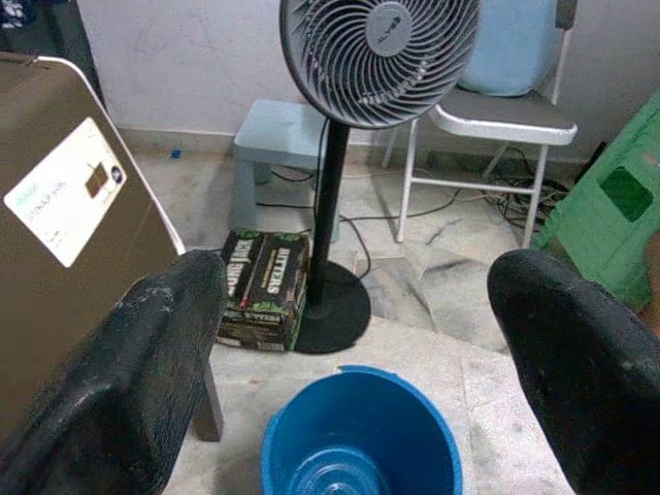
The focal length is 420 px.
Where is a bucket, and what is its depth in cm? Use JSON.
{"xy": [357, 437], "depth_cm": 76.4}
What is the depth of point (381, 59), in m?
0.543
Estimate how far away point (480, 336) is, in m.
1.018
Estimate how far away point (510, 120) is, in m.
1.023
